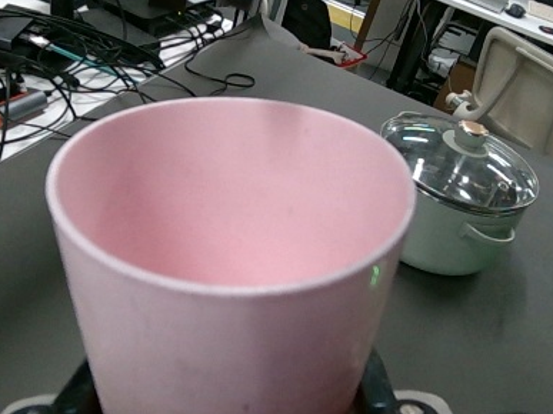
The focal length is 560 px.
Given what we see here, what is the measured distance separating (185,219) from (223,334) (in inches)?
2.42

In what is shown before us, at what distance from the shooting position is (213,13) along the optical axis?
129.3 centimetres

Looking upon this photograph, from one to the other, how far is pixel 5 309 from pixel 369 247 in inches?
22.63

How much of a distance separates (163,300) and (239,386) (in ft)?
0.071

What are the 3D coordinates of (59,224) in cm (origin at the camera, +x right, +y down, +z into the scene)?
(-3.7, 0.3, 9.3)

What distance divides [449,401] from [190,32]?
920 mm

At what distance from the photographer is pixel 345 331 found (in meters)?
0.098

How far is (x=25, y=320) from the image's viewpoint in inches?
23.37

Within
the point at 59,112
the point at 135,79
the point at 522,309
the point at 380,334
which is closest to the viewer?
the point at 380,334

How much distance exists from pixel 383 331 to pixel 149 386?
0.640 m

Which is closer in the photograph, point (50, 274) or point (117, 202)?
point (117, 202)

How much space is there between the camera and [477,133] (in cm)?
76.5

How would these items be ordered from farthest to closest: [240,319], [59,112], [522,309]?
[59,112]
[522,309]
[240,319]

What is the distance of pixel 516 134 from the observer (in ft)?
5.178

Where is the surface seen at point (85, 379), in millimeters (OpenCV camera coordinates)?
(-47, 42, 136)

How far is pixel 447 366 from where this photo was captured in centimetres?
69.3

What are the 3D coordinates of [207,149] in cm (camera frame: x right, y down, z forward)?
(-1.7, -1.5, 13.8)

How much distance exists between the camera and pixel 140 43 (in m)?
1.076

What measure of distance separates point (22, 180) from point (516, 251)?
76.5 centimetres

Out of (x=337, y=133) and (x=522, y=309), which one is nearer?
(x=337, y=133)

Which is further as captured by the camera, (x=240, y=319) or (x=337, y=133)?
(x=337, y=133)

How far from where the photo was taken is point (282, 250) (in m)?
0.150

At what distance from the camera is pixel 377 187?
12.3 cm
